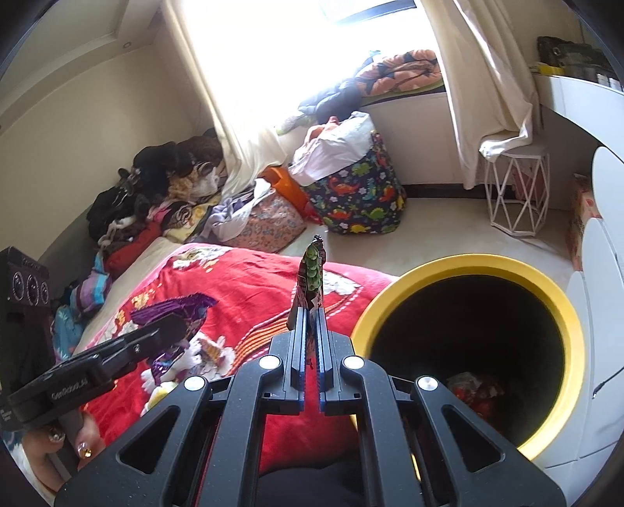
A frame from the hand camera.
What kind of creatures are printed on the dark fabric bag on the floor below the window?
colourful dinosaurs

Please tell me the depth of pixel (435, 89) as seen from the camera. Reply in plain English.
The distance from the camera to pixel (435, 89) is 87.5 centimetres.

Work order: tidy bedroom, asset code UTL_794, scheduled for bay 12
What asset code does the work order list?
UTL_794

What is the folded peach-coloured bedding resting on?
the window ledge

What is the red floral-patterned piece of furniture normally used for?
sleeping

